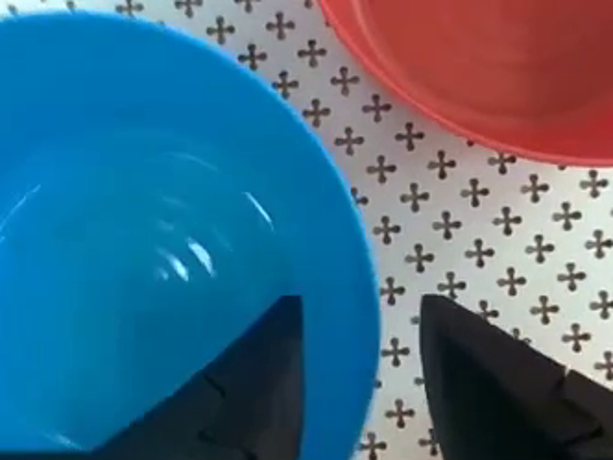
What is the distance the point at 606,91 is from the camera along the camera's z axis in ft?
0.510

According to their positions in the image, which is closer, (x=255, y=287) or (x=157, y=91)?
(x=157, y=91)

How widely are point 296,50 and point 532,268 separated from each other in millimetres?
85

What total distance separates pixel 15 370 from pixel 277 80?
0.101 meters

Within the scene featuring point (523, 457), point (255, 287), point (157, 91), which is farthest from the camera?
point (255, 287)

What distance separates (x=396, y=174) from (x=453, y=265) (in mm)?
28

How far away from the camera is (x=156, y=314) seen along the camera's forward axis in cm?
15.5

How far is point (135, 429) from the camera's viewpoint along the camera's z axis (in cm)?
6.2

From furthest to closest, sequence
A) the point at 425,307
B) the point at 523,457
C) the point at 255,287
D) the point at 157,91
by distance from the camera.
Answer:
1. the point at 255,287
2. the point at 157,91
3. the point at 425,307
4. the point at 523,457

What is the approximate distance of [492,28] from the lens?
15.7cm

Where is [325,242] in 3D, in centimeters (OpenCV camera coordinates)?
(0.4, 0.3, 13.0)

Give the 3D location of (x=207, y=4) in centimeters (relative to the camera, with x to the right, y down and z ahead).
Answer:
(-2.6, -6.0, 16.1)

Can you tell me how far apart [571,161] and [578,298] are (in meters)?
0.060

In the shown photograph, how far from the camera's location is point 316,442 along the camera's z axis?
0.117 metres

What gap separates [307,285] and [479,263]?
0.050 meters

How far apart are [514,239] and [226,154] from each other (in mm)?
78

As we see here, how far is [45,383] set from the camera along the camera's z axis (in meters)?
0.155

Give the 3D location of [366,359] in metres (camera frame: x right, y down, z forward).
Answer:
(0.012, 0.025, 0.115)

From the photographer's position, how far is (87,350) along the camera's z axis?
15.6 cm

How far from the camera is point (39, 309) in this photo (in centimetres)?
15.6

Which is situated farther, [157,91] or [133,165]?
[133,165]

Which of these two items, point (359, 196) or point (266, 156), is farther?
point (359, 196)

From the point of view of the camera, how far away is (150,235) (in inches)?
6.11
